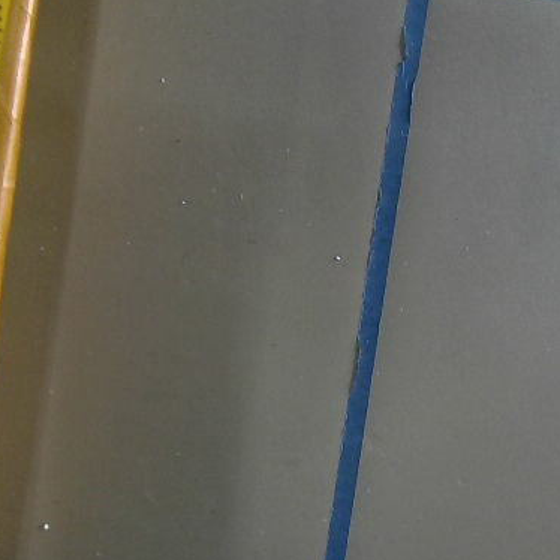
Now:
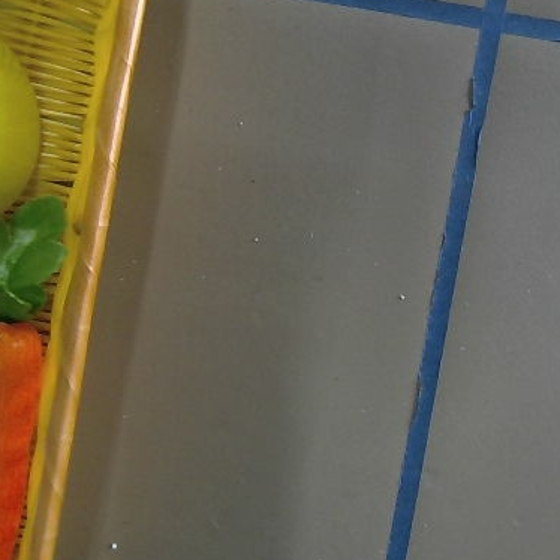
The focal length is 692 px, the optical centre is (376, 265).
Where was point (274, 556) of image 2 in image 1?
[215, 529]
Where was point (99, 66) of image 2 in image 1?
[4, 20]
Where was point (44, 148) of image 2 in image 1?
out of view
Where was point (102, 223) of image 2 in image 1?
[7, 184]
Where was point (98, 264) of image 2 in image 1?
[5, 228]
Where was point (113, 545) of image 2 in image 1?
[44, 526]
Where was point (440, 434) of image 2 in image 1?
[382, 398]
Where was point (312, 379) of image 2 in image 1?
[247, 346]
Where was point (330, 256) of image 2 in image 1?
[261, 218]
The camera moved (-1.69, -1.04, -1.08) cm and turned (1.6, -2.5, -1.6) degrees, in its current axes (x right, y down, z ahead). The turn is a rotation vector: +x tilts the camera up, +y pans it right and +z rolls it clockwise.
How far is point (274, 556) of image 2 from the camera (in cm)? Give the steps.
Same point in image 1: (215, 529)
Lens distortion: small
With the camera's turn undone = (215, 529) rotated by (-1.6, 2.5, 1.6) degrees = (237, 545)
Disparity in x = 237 − 274 = -37 px
Pixels from centre = 237 − 376 = -139 px
Depth = (focal length × move right − pixels from centre × move ahead) / disparity = (692 × (-1.69) − (-139) × (-1.08)) / (-37) = (-1169.48 − 150.12) / (-37) = -1319.6 / (-37) = 35.7 cm
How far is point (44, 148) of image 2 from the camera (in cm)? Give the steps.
Same point in image 1: out of view, so can't triangulate
Depth ≈ 33.7 cm
